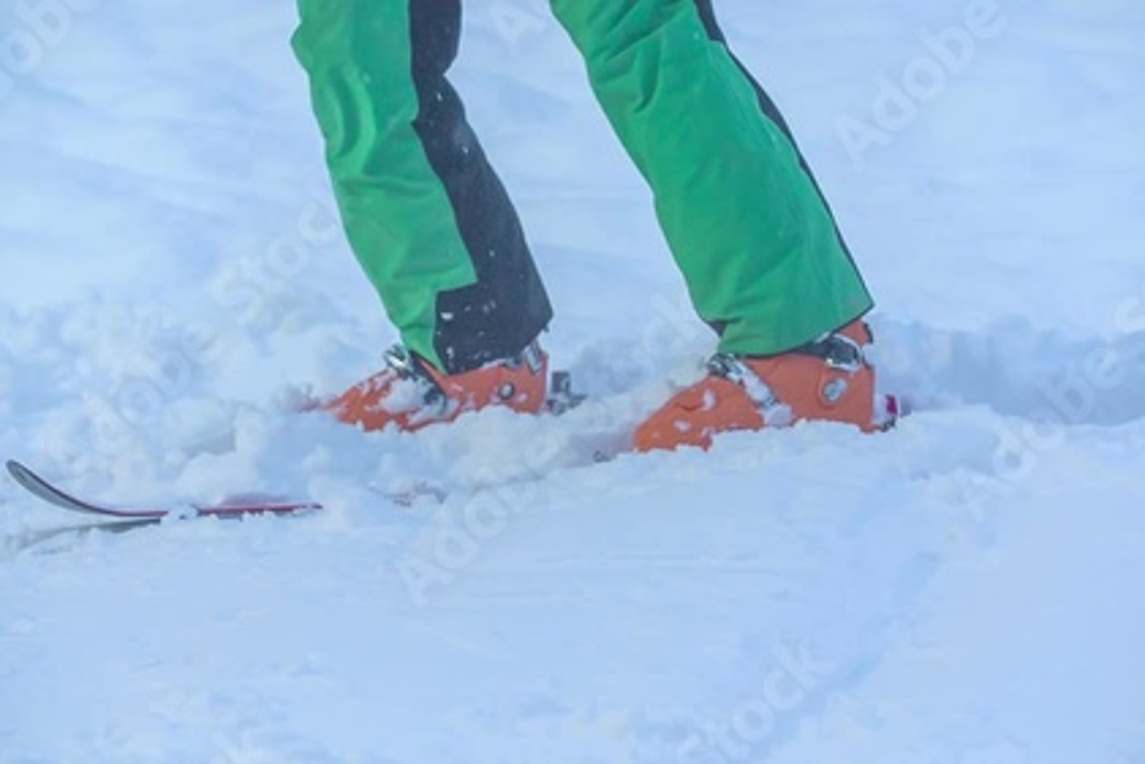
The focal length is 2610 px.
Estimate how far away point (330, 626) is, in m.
2.809
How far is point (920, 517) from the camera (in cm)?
299.1
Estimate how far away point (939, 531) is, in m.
2.958
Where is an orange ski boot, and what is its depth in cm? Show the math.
Pixel: (773, 392)
Opposite edges: (637, 428), (874, 373)
Span in the image = sqrt((874 - 637)^2 + (428 - 373)^2) = 243 px
Physical span: about 31.5 cm
Distance = focal length * physical span / span in the image = 2610 * 31.5 / 243 = 338.3 cm
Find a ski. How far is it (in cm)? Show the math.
Pixel: (150, 509)
Opposite edges: (12, 477), (316, 509)
Span in the image = sqrt((316 - 12)^2 + (509 - 477)^2) = 306 px
Physical span: about 38.1 cm
Distance = focal length * physical span / span in the image = 2610 * 38.1 / 306 = 325.0 cm
